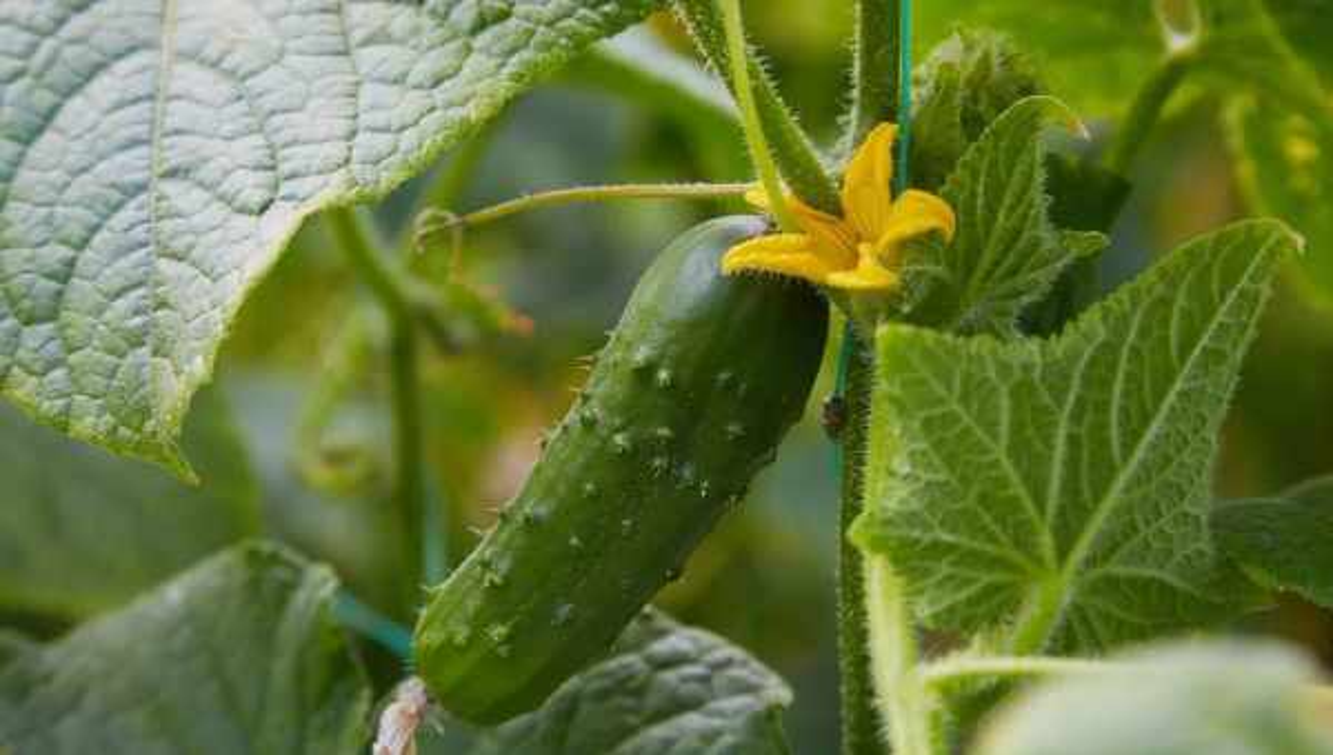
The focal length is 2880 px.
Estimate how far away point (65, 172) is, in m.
0.52
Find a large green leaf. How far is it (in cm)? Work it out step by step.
Position in the image: (1069, 454)
Edge pixels: (914, 596), (1291, 245)
Span in pixels = √((1291 - 914)² + (596 - 245)²) = 515 px
Physical span ≈ 8.5 cm
Depth = focal length · physical span / span in pixels = 2880 · 8.5 / 515 = 47.5 cm
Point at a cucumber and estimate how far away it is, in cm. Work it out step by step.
Position in the image: (627, 476)
Edge pixels: (454, 711), (765, 227)
Span in pixels = √((765 - 454)² + (711 - 227)²) = 575 px
Physical span ≈ 10.3 cm
Depth = focal length · physical span / span in pixels = 2880 · 10.3 / 575 = 51.6 cm
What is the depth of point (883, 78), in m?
0.52
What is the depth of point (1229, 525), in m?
0.52
